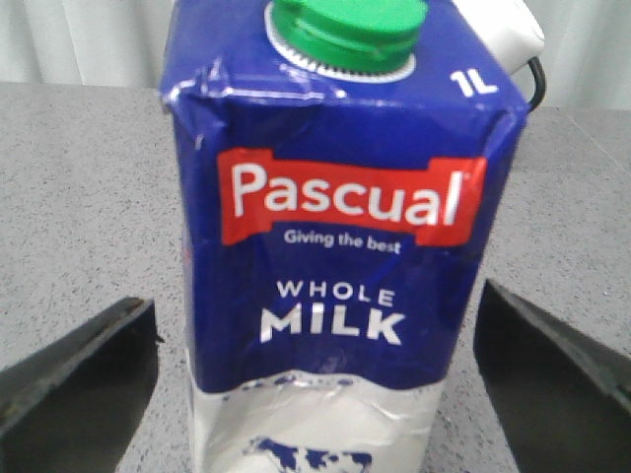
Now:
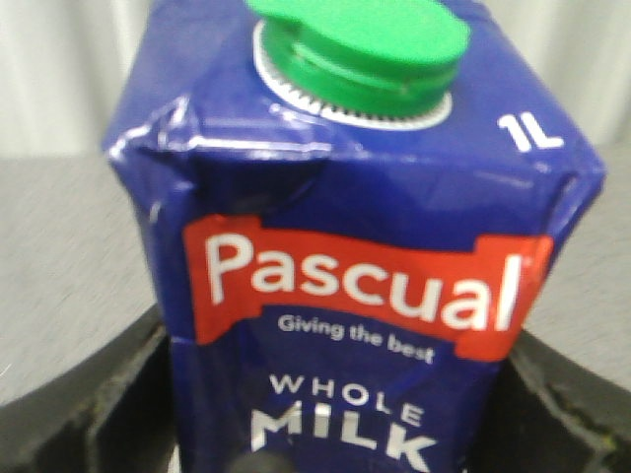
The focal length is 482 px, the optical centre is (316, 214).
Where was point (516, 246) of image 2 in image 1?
moved
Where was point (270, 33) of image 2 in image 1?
moved
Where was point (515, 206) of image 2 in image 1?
moved
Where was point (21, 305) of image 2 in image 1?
[81, 213]
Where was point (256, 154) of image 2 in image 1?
moved
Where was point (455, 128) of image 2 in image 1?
moved
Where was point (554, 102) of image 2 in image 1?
moved
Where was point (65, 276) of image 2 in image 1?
[121, 191]
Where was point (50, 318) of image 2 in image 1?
[109, 226]
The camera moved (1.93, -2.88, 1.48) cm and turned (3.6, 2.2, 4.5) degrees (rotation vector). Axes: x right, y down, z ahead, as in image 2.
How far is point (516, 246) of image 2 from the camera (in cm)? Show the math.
In image 1: it moved, so can't triangulate
Estimated depth ≈ 6.2 cm
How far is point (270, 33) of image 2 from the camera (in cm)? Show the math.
In image 1: it moved, so can't triangulate
Estimated depth ≈ 6.5 cm
